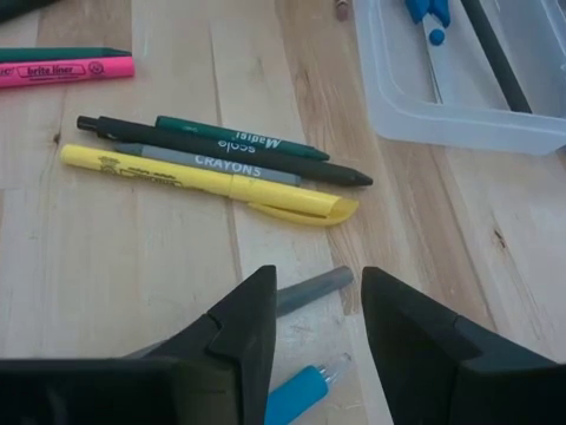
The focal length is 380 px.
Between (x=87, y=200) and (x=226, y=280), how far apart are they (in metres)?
0.071

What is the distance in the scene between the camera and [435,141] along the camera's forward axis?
0.692 ft

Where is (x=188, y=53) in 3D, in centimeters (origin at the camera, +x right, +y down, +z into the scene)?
(-5.3, -8.9, 21.5)

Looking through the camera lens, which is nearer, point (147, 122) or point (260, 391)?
point (260, 391)

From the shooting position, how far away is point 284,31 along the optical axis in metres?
0.240

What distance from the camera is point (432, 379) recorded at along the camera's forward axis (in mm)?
66

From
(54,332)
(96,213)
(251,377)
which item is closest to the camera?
(251,377)

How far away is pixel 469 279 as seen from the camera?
0.644 ft

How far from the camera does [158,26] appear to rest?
21.8 centimetres

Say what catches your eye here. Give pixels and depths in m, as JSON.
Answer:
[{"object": "grey marker", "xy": [313, 287], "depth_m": 0.172}, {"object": "blue marker", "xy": [301, 393], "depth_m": 0.148}]

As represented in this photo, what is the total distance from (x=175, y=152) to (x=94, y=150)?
0.034m

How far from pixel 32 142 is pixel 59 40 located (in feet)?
0.207

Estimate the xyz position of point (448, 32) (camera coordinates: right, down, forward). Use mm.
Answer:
(114, -124, 262)

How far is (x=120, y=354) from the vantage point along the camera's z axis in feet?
0.480

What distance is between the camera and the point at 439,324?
71 millimetres

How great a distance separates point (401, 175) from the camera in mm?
214

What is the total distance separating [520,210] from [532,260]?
3.1cm

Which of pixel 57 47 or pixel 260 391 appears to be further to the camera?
pixel 57 47
